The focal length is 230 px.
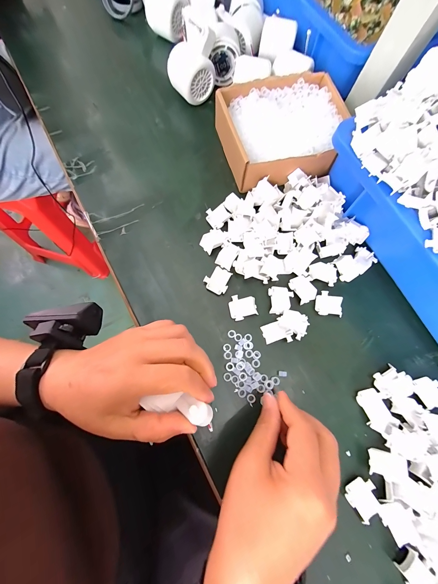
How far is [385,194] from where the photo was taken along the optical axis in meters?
0.24

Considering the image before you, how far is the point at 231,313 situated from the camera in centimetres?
27.0

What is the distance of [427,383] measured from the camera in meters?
0.26

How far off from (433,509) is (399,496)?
0.102ft

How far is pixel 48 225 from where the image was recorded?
75.1 cm

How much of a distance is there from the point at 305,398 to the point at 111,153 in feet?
1.35

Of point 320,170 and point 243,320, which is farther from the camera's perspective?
point 320,170

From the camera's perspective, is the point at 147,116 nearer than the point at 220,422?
No

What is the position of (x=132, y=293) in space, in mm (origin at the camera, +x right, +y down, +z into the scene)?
(-103, 2, 276)

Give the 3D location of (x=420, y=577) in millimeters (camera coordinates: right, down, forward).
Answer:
(184, 260, 210)

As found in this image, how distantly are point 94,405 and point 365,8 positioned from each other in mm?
746

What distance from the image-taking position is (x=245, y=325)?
0.27m

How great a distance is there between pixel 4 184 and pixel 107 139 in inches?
14.98

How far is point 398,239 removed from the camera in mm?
292

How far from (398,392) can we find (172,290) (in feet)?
0.92

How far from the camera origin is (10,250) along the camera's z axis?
3.659 feet

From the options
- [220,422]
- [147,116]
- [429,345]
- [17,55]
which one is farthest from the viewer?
[17,55]

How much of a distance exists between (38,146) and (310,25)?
0.56 m

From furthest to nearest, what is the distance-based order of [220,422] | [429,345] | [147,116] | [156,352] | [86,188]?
1. [147,116]
2. [86,188]
3. [429,345]
4. [220,422]
5. [156,352]

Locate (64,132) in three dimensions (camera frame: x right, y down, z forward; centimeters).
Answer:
(-23.0, -23.7, 34.2)

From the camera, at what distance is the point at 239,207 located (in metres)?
0.30

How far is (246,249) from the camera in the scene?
28.8 centimetres
